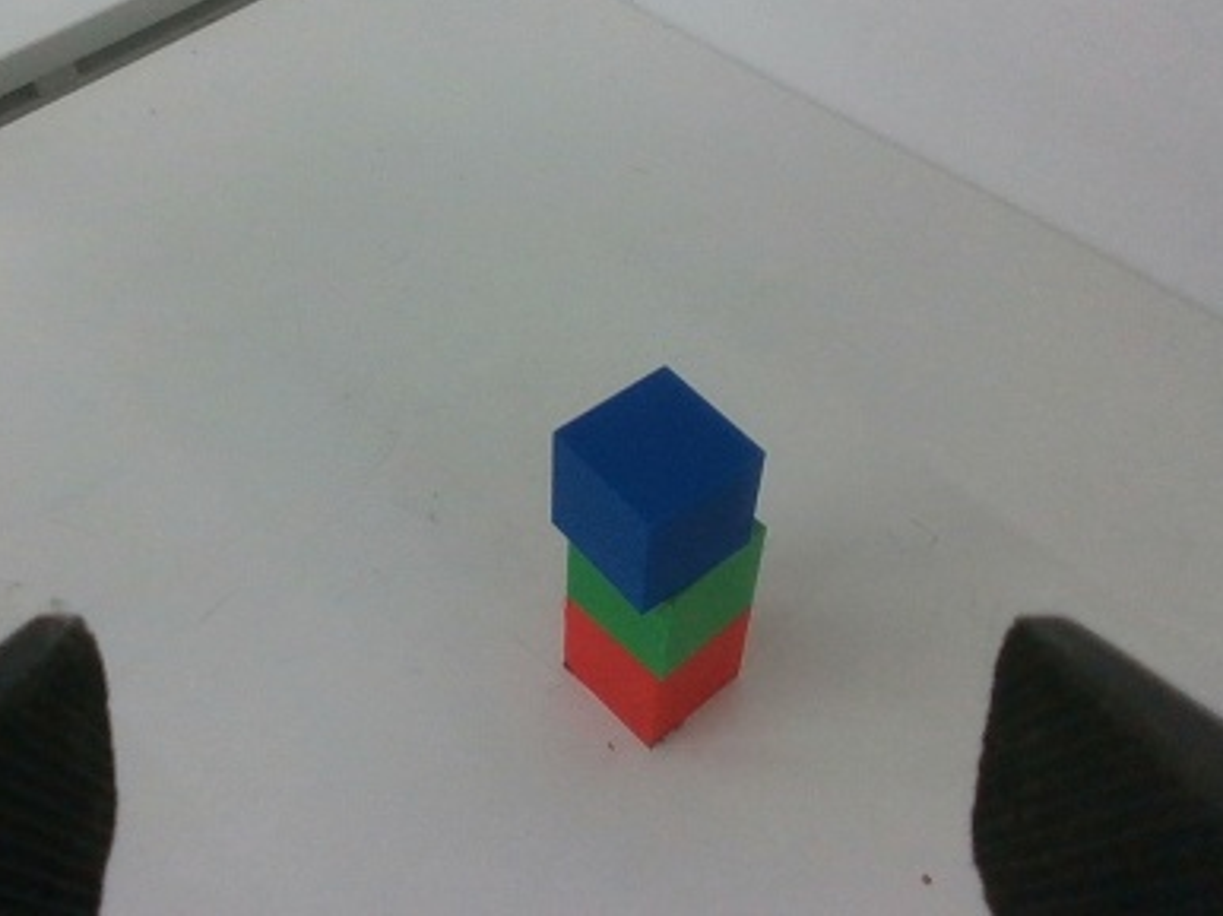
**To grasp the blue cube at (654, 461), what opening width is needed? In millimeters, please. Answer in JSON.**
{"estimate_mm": 66}

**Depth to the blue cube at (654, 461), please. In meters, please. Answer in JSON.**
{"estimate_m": 0.460}

